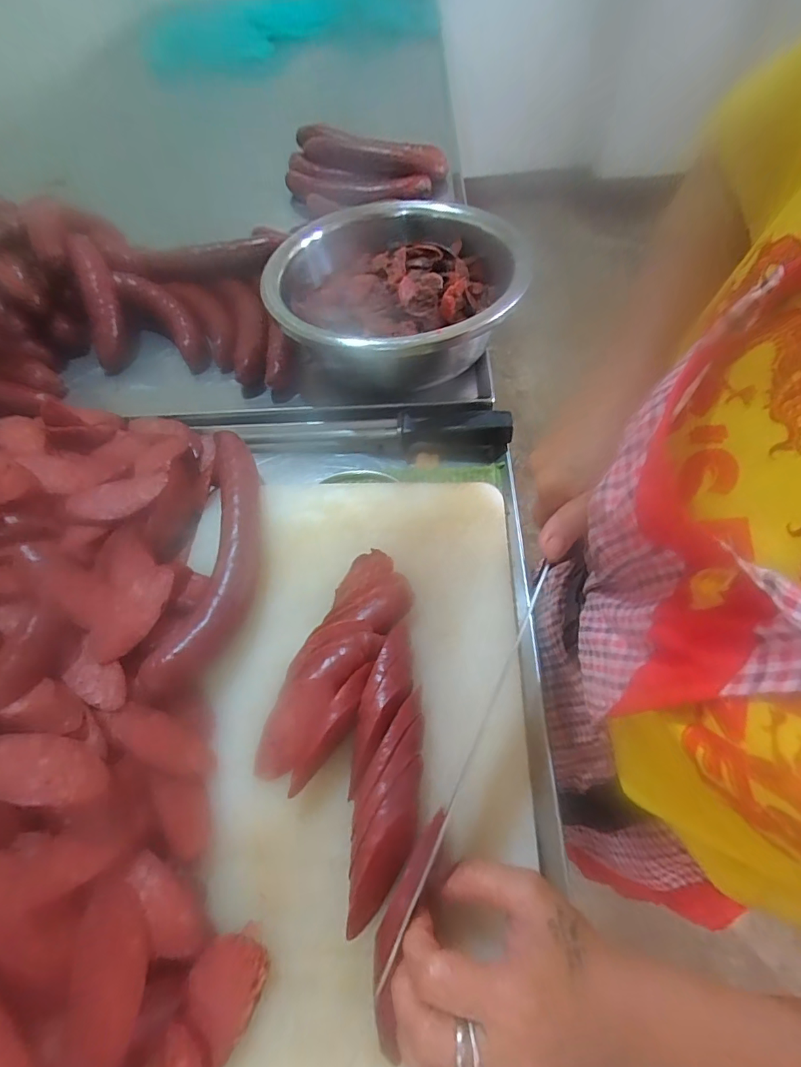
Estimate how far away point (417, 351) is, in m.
0.512
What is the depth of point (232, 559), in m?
0.400
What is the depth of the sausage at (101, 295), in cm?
59.0
